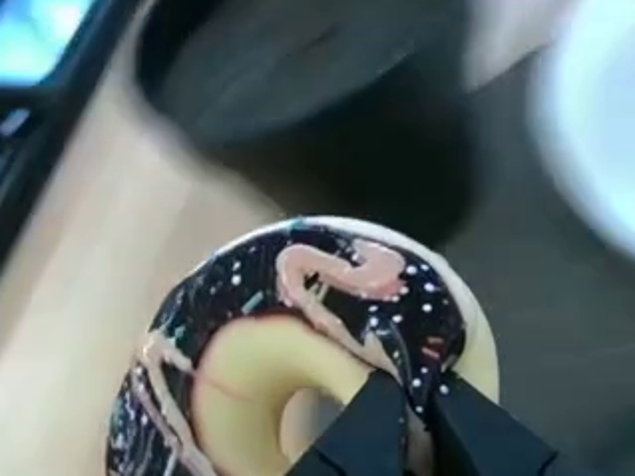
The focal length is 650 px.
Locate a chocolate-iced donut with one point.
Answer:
(293, 353)

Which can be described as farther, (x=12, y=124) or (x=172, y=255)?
(x=12, y=124)

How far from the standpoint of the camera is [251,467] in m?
0.114

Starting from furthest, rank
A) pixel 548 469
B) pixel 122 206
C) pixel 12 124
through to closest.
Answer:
pixel 12 124 > pixel 122 206 > pixel 548 469

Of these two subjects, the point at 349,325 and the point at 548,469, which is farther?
the point at 349,325

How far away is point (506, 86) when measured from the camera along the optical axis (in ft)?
0.910

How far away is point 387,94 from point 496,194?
0.090 m

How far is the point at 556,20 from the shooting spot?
28.7 cm

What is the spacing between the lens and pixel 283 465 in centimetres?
11.6

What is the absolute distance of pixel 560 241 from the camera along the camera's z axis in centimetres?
22.7

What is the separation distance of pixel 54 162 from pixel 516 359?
0.924 feet

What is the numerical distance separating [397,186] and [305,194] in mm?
31

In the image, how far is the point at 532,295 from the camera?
8.67 inches

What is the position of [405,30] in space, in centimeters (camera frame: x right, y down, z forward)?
(2.3, -5.3, 17.1)

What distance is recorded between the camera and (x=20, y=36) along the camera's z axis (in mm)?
2483

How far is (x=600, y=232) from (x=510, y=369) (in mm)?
60

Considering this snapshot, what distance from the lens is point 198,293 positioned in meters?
0.130

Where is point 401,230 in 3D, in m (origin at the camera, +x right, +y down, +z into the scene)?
(0.032, -0.003, 0.241)
